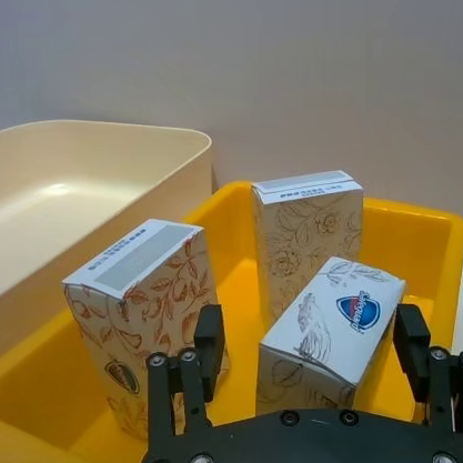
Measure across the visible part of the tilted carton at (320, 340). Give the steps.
Physical span ≈ 3.5 cm
Edge pixels: (276, 319), (369, 364)
Span in the image = √((369 - 276)² + (364 - 319)²) = 103 px
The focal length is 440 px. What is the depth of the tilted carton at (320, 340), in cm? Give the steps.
Distance = focal length × physical span / span in the image = 440 × 3.5 / 103 = 15.0 cm
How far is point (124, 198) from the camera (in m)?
0.488
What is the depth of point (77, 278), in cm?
18.4
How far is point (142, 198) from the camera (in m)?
0.314
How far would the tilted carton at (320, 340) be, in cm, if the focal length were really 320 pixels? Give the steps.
Distance = focal length × physical span / span in the image = 320 × 3.5 / 103 = 10.9 cm
